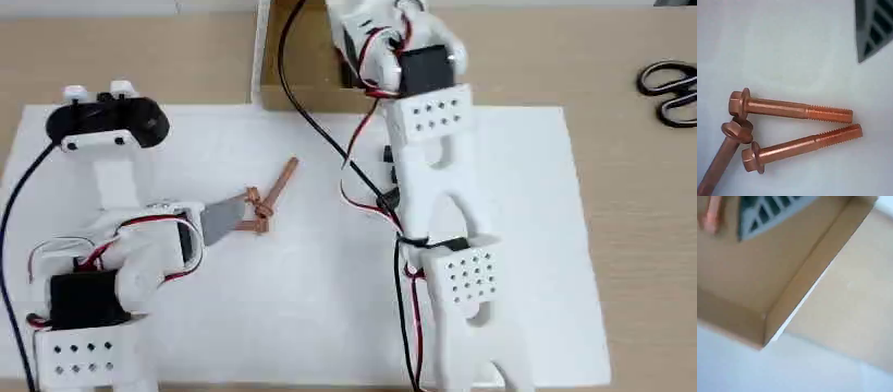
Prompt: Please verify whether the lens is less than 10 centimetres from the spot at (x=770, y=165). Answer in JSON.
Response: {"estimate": false}

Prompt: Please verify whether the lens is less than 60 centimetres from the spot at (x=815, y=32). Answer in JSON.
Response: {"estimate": true}

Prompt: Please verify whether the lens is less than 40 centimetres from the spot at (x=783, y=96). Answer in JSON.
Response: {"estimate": true}

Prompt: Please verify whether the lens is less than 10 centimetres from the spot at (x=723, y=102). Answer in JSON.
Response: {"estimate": false}

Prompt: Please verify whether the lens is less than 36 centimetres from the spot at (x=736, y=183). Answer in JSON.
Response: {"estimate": true}

